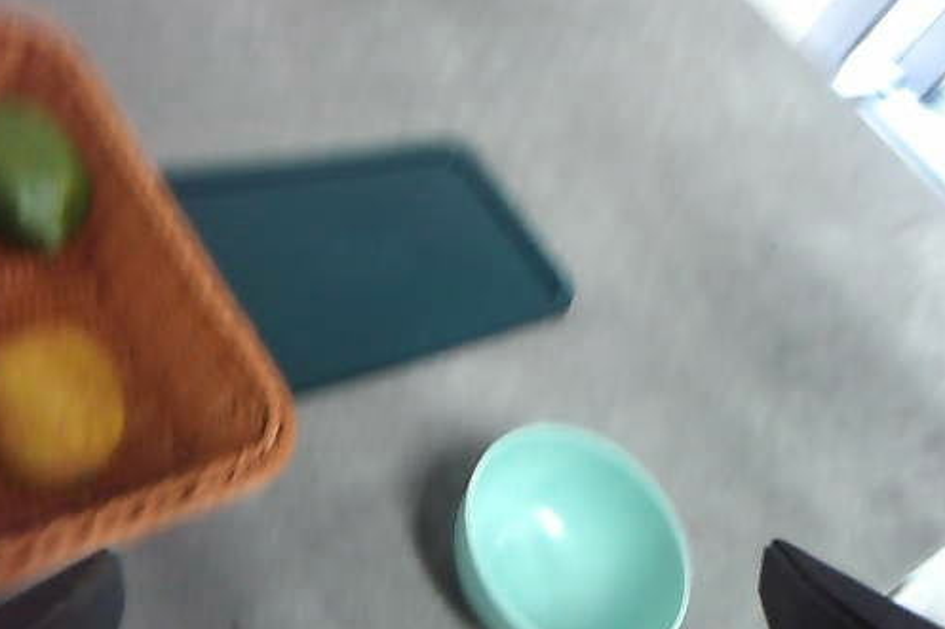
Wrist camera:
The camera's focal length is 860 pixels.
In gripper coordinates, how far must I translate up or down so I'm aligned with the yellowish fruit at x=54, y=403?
down 2.5 inches
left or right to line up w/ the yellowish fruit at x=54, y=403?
left
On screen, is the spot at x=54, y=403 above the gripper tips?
yes
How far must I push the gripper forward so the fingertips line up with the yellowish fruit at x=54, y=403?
approx. 8.1 inches
